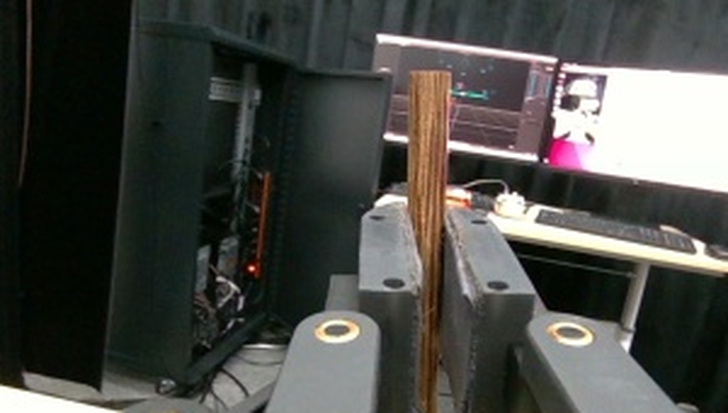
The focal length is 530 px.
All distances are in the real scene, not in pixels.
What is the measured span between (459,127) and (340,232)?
0.53 metres

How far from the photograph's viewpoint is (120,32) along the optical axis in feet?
4.20

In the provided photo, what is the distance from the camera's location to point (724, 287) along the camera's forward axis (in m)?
1.86

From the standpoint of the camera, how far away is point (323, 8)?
6.646 ft

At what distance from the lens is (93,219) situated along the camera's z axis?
1371 millimetres

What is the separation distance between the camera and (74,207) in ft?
4.50

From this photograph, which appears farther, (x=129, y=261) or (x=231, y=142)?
(x=231, y=142)

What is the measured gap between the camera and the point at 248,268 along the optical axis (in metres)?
2.09

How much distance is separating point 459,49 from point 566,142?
1.500 ft

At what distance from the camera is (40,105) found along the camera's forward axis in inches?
52.64

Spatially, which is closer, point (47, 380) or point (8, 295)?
point (8, 295)

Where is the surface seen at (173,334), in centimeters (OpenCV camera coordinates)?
(-58.8, 39.6, 163.1)

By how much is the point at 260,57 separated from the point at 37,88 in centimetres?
68.1

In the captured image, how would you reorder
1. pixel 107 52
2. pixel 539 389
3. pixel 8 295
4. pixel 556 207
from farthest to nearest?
pixel 556 207 → pixel 8 295 → pixel 107 52 → pixel 539 389

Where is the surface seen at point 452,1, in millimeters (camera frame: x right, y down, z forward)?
(322, -737, 1927)

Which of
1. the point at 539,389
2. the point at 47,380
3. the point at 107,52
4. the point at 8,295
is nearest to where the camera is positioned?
the point at 539,389

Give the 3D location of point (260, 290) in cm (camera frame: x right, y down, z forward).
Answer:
(-40.9, 33.6, 210.7)

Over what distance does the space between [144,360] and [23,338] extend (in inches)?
13.45

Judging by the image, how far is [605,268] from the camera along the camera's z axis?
5.896ft

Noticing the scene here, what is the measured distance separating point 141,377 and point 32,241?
22.10 inches

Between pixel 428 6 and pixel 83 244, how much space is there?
138.3 centimetres

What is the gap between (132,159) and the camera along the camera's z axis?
1537 mm
